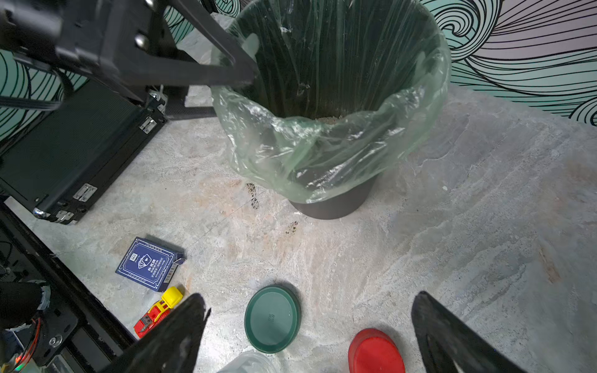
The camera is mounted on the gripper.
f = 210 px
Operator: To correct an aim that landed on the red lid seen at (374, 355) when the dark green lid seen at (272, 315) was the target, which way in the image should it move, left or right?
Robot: left
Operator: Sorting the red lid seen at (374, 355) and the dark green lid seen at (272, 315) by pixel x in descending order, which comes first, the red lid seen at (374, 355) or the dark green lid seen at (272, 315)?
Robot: the red lid
